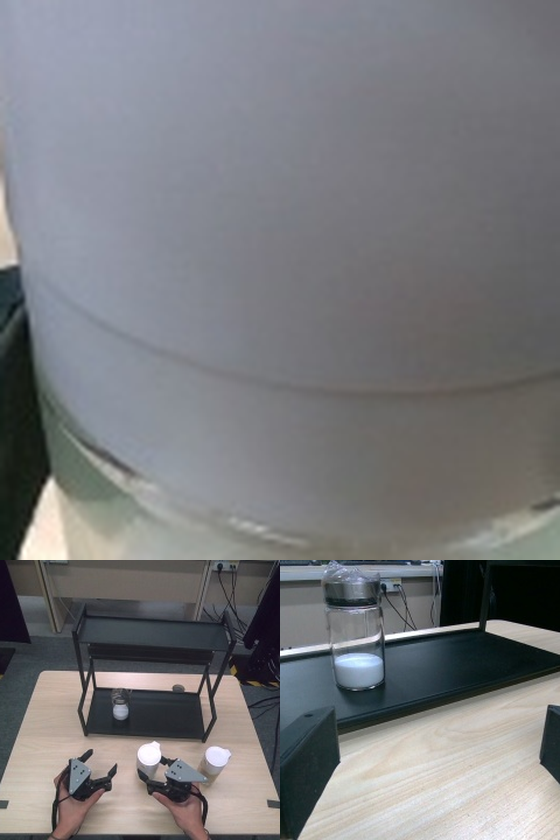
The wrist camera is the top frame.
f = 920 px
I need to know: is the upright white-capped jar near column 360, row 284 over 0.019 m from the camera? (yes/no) Yes.
